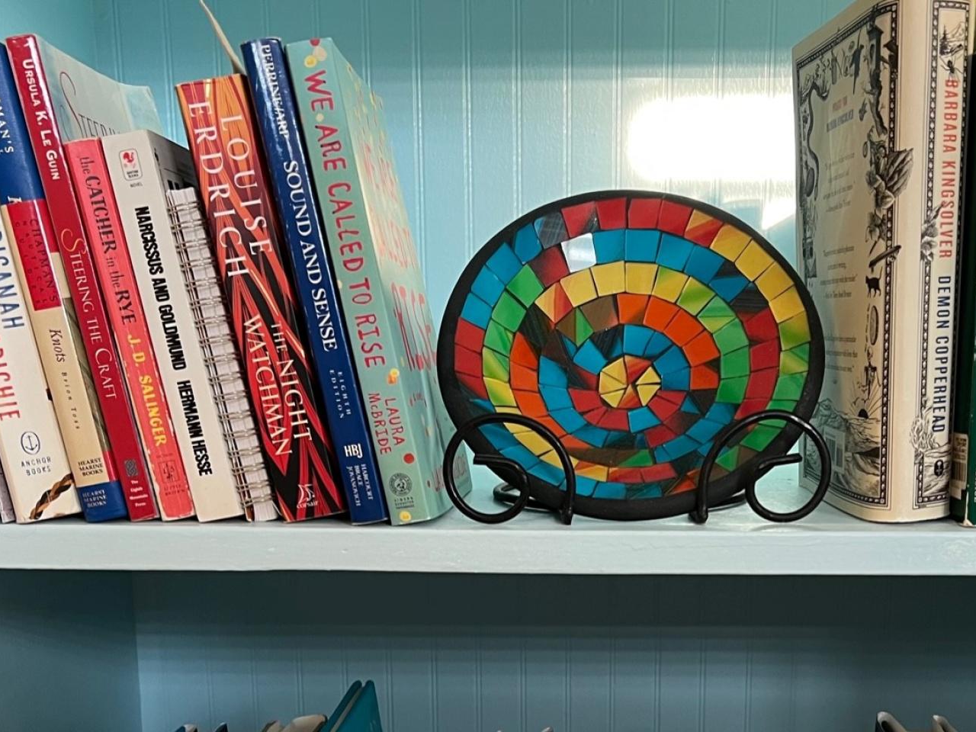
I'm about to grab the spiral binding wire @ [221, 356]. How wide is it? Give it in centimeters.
Around 1.4 cm across.
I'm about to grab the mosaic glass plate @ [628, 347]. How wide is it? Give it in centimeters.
Around 18.8 cm across.
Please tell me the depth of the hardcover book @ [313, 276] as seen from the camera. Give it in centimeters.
Roughly 43.1 cm from the viewpoint.
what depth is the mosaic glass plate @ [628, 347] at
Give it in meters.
Roughly 0.471 m from the viewpoint.
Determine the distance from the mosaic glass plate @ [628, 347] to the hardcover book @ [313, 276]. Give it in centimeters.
Best guess: 15.5 cm.
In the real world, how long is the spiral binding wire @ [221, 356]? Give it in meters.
0.159 m, roughly.
